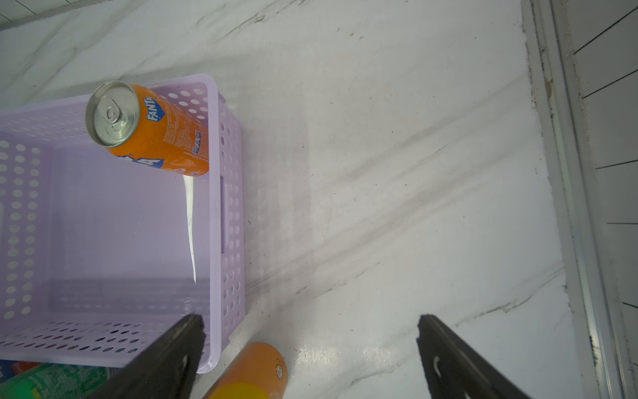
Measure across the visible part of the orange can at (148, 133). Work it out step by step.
Real size ≈ 6.2 cm
Edge pixels: (141, 163), (158, 95)
Apparent size = √((158 − 141)² + (163 − 95)²) = 70 px
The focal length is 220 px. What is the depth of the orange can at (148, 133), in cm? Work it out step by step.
Distance = focal length × real size / apparent size = 220 × 6.2 / 70 = 19.5 cm
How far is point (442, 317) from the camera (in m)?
0.24
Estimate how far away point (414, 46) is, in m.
0.27
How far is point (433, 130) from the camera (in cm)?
25.6
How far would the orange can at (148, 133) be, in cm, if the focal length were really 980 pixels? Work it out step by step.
Distance = focal length × real size / apparent size = 980 × 6.2 / 70 = 86.8 cm
